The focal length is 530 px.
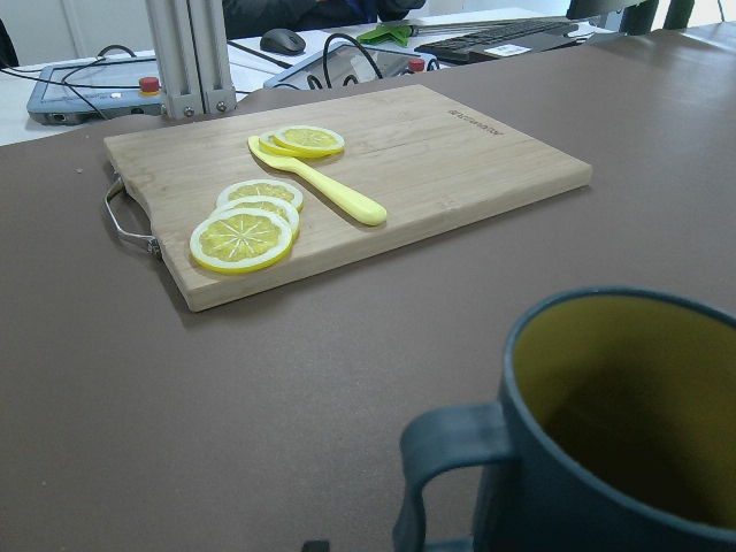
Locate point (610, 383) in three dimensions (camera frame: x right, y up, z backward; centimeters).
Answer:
(7.9, -3.4, -17.6)

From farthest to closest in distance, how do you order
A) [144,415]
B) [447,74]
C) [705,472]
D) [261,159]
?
[447,74]
[261,159]
[144,415]
[705,472]

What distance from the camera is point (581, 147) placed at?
0.497 m

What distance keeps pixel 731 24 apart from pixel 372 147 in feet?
3.036

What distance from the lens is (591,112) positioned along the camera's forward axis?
1.886 feet

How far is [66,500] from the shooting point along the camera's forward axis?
207 millimetres

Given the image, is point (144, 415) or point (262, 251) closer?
point (144, 415)

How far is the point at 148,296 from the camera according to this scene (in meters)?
0.308

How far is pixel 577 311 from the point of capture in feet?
0.536

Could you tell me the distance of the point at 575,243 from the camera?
0.366 metres

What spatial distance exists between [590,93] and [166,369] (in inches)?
22.55

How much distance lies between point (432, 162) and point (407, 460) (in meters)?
0.322

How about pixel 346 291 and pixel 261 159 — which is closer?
pixel 346 291

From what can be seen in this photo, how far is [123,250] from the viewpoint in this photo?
1.134ft

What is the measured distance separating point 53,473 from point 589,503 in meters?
0.205

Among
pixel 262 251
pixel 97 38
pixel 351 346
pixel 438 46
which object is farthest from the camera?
pixel 97 38

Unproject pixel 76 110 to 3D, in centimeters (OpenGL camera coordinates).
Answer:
(-42.1, 24.2, -76.8)

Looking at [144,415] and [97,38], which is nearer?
[144,415]

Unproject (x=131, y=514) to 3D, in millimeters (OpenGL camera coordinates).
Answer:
(-90, -90, -203)

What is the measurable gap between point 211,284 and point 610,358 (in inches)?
7.98

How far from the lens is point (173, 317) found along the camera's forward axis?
293mm

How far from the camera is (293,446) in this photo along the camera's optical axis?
9.02 inches

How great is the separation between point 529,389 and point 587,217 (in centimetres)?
26.3
